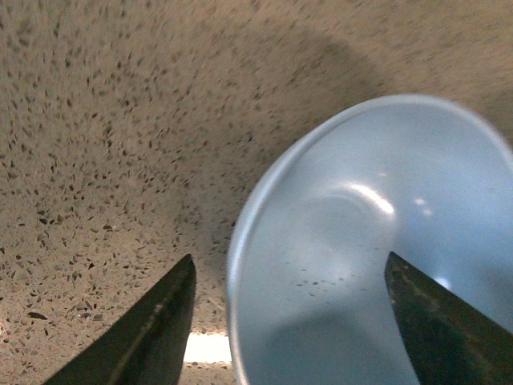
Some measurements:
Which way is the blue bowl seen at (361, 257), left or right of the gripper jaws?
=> right
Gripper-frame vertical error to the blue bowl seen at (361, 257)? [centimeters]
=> down: 4.0 cm
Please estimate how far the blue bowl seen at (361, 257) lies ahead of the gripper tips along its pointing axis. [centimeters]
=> about 5.0 cm
